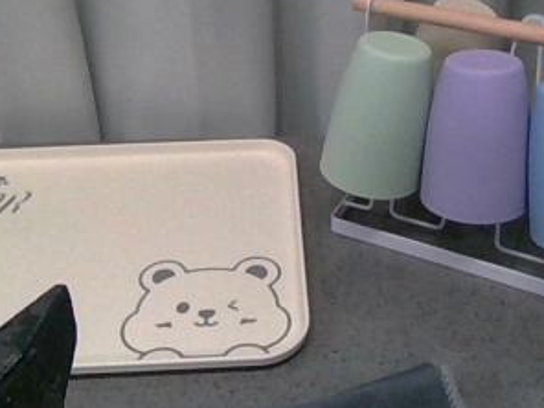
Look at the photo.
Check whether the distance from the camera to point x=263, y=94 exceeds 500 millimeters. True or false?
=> True
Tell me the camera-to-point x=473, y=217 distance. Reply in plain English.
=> Approximately 509 millimeters.
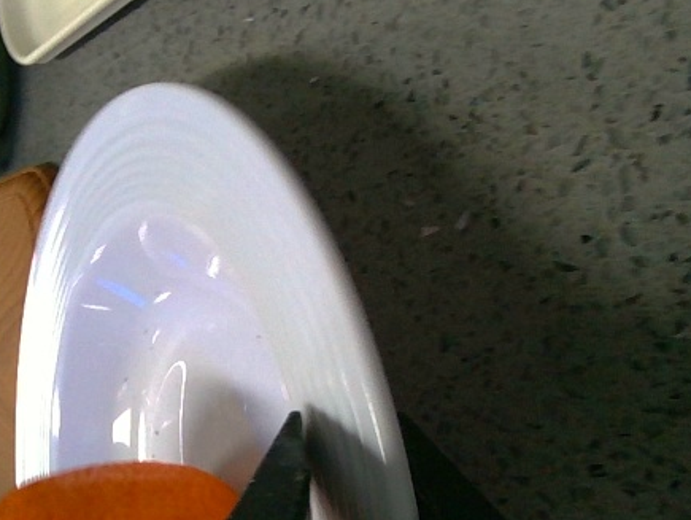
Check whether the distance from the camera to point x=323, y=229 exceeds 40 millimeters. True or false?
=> True
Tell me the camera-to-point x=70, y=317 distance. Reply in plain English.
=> Approximately 199 millimeters.
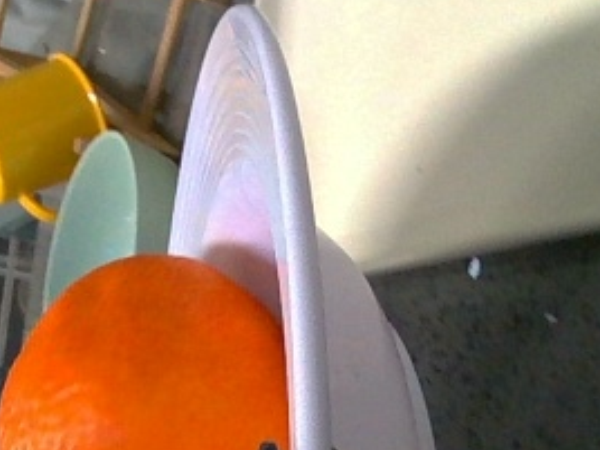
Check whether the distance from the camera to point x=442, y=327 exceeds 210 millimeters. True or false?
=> True
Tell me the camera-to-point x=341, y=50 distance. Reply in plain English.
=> Approximately 367 millimeters.
